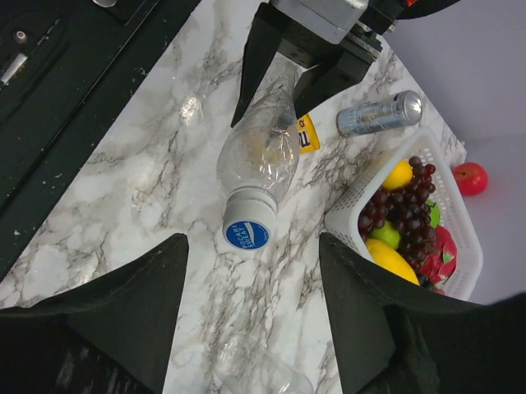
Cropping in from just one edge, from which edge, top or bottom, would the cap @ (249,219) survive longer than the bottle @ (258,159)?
Top
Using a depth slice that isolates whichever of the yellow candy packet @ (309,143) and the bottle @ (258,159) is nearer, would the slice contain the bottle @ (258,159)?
Yes
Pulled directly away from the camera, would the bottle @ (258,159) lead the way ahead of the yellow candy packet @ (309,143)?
No
